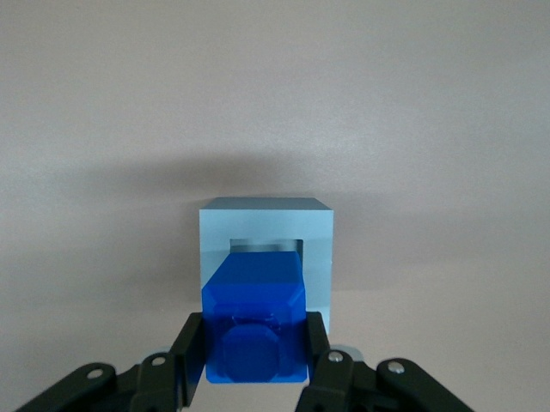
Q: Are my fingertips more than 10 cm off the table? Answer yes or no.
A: yes
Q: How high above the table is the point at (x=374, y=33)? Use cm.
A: about 0.0 cm
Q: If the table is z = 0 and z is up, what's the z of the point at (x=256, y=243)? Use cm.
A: about 7.4 cm
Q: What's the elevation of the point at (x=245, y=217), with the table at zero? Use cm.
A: about 7.6 cm
